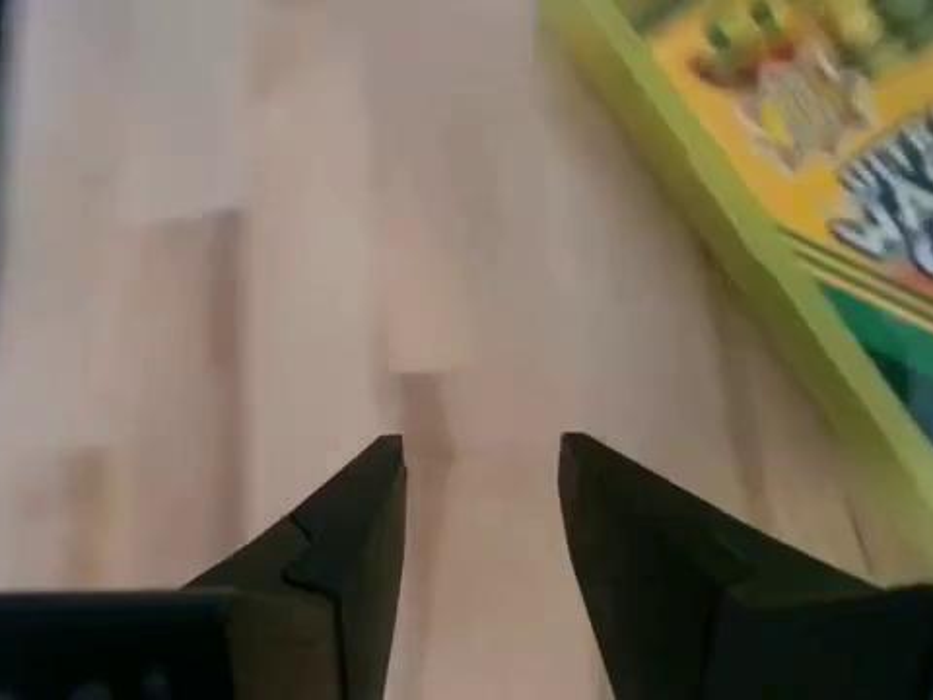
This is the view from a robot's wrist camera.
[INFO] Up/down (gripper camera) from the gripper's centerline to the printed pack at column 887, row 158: up
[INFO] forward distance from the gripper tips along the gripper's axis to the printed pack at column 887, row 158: 2.3 inches
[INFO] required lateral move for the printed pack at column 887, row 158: right
